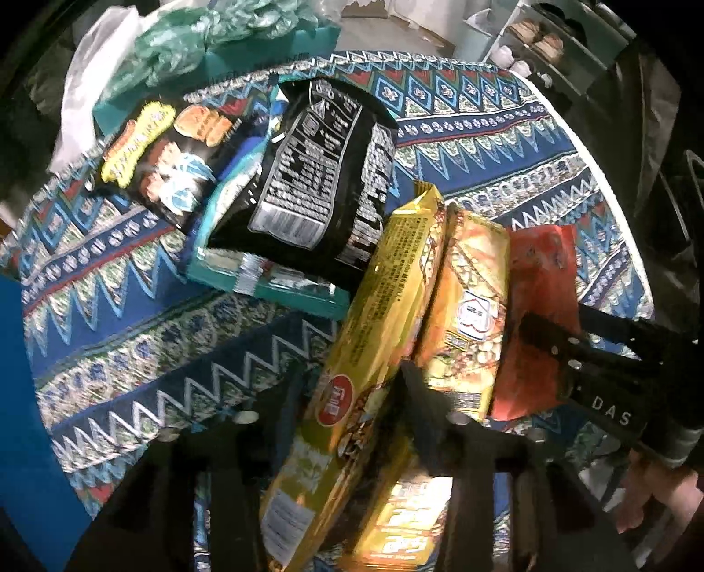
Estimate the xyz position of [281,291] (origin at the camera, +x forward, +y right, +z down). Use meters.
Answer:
(0.139, -0.036, -0.003)

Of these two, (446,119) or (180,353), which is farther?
(446,119)

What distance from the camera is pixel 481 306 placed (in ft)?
0.42

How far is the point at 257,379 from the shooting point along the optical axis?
5.03 inches

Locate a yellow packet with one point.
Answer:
[377,308]

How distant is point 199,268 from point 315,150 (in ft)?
0.29

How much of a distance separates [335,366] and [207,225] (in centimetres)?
10.3

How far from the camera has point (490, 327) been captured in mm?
124

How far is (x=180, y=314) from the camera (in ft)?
0.41

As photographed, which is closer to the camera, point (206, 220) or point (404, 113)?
point (206, 220)

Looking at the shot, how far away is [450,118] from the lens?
0.20 m

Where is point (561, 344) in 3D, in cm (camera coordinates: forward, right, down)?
(11.2, 11.5, 2.6)

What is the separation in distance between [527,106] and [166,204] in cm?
36.9

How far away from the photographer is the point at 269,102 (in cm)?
15.4

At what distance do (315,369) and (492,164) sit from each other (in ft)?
0.73

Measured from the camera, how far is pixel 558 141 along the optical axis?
7.79 inches

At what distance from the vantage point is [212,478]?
0.163 ft

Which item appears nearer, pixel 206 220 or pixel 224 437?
pixel 224 437
